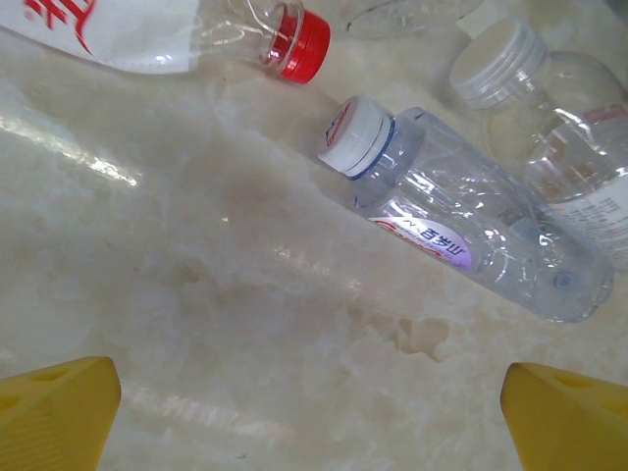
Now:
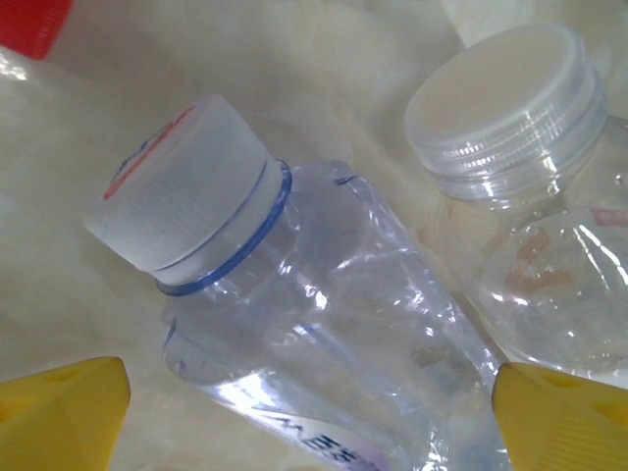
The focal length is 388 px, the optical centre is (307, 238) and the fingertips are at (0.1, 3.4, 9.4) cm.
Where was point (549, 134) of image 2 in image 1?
[518, 61]
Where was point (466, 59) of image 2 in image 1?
[474, 43]
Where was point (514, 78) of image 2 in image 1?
[495, 43]
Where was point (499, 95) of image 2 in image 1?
[490, 52]
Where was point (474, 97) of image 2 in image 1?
[479, 58]
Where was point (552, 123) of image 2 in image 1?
[518, 55]
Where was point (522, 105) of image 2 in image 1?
[501, 52]
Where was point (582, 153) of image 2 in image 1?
[539, 66]
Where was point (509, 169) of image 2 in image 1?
[503, 83]
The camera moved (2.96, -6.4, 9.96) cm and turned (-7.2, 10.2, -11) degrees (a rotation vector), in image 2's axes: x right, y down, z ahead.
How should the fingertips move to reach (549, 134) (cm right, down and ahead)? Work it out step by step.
Match in image 1: (518, 61)
Lens distortion: small
With the camera's turn undone = (518, 61) rotated by (7.2, -10.2, 11) degrees = (478, 54)
Parallax in y = 54 - 134 = -80 px
Pixels from centre = 54 - 238 = -184 px
Depth = (focal length · move down - pixels from centre · move ahead) / parallax = (388 · (-6.4) - (-184) · 9.96) / (-80) = (-2483.2 - (-1832.64)) / (-80) = -650.56 / (-80) = 8.1 cm
Right of the camera = (x - centre x) · depth / focal length = (549 - 307) · 8.1 / 388 = 5.1 cm
Down from the camera = (y - centre y) · depth / focal length = (134 - 238) · 8.1 / 388 = -2.2 cm
Offset = (right, down, depth) - fingertips = (5.1, -2.2, 8.1) - (0.1, 3.4, 9.4) = (5.0, -5.6, -1.3) cm
Would the fingertips close on that exact spot? no
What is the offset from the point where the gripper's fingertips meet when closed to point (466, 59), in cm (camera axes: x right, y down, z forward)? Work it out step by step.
Match in image 1: (474, 43)
Lens distortion: small
With the camera's turn undone = (474, 43) rotated by (7.2, -10.2, 11) degrees = (443, 24)
Parallax in y = 24 - 59 = -35 px
Pixels from centre = 24 - 238 = -214 px
Depth = (focal length · move down - pixels from centre · move ahead) / parallax = (388 · (-6.4) - (-214) · 9.96) / (-35) = (-2483.2 - (-2131.44)) / (-35) = -351.76 / (-35) = 10.1 cm
Right of the camera = (x - centre x) · depth / focal length = (466 - 307) · 10.1 / 388 = 4.1 cm
Down from the camera = (y - centre y) · depth / focal length = (59 - 238) · 10.1 / 388 = -4.7 cm
Offset = (right, down, depth) - fingertips = (4.1, -4.7, 10.1) - (0.1, 3.4, 9.4) = (4.0, -8.1, 0.7) cm
Would the fingertips close on that exact spot? no
